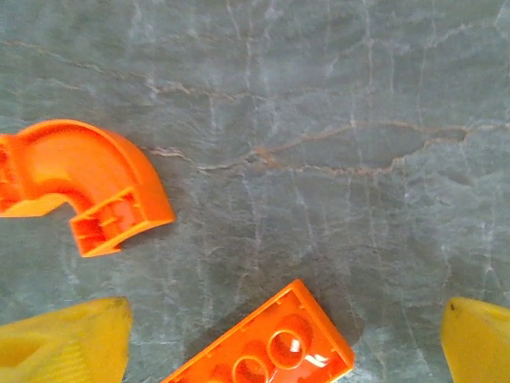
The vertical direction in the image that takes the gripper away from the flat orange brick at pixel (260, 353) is up.
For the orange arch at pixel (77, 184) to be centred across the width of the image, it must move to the right.
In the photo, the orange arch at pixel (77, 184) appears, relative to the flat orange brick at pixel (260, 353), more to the left.
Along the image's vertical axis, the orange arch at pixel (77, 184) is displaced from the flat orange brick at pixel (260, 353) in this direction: up.
